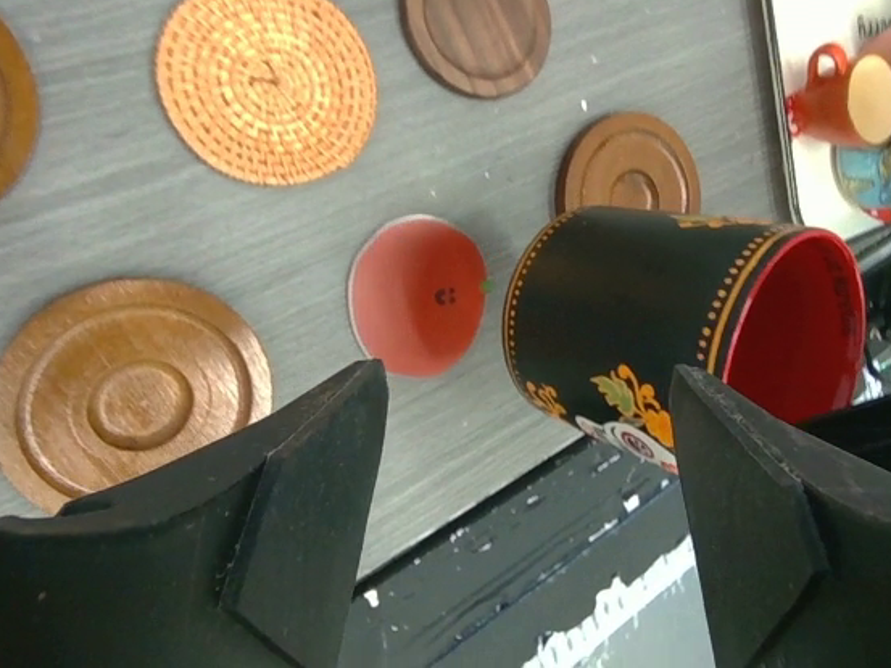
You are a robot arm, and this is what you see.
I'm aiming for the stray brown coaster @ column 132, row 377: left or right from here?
Left

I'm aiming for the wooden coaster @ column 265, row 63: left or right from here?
Left

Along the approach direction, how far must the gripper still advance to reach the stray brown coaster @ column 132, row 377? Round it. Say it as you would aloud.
Eight centimetres

